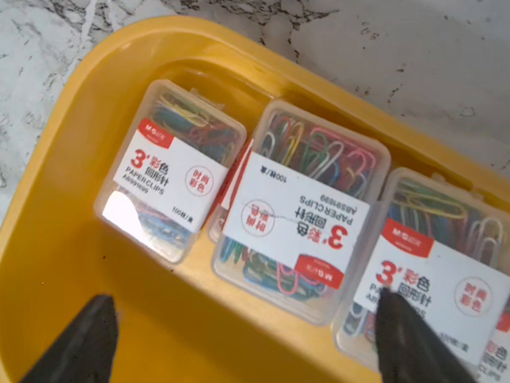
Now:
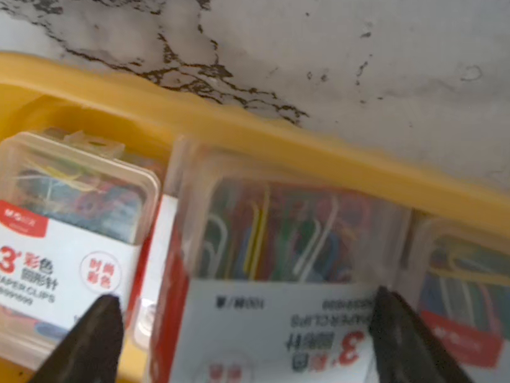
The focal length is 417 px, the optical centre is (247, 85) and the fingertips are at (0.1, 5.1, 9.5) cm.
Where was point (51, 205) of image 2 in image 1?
[173, 130]
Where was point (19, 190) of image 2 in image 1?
[154, 116]
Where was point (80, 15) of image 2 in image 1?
[210, 14]
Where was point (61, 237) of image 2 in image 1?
[179, 151]
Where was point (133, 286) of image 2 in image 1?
[217, 195]
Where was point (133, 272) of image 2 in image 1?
[220, 185]
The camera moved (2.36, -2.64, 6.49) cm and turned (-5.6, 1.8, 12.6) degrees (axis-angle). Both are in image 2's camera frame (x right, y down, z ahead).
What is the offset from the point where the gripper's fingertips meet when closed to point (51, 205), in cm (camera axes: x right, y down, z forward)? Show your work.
Match in image 1: (173, 130)
Lens distortion: small
Corrected for the turn = (173, 130) rotated by (5.6, -1.8, -12.6) degrees = (167, 106)
Disparity in x = 167 - 51 = 116 px
Pixels from centre = 167 - 247 = -80 px
Depth = (focal length · move right - pixels from centre · move ahead) / disparity = (417 · 2.36 - (-80) · 6.49) / 116 = (984.12 - (-519.2)) / 116 = 1503.32 / 116 = 13.0 cm
Right of the camera ≈ -6.1 cm
Down from the camera ≈ 3.5 cm
From the fingertips = (right, down, depth) - fingertips = (-6.1, 3.5, 13.0) - (0.1, 5.1, 9.5) = (-6.2, -1.6, 3.5) cm
Would the fingertips close on that exact spot? no
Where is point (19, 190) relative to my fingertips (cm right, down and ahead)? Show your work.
Match in image 1: (154, 116)
Lens distortion: small
Corrected for the turn = (154, 116) rotated by (5.6, -1.8, -12.6) degrees = (145, 97)
Disparity in x = 145 - 19 = 126 px
Pixels from centre = 145 - 247 = -102 px
Depth = (focal length · move right - pixels from centre · move ahead) / disparity = (417 · 2.36 - (-102) · 6.49) / 126 = (984.12 - (-661.98)) / 126 = 1646.1 / 126 = 13.1 cm
Right of the camera ≈ -7.1 cm
Down from the camera ≈ 3.1 cm
From the fingertips = (right, down, depth) - fingertips = (-7.1, 3.1, 13.1) - (0.1, 5.1, 9.5) = (-7.2, -2.0, 3.6) cm
Would the fingertips close on that exact spot? no
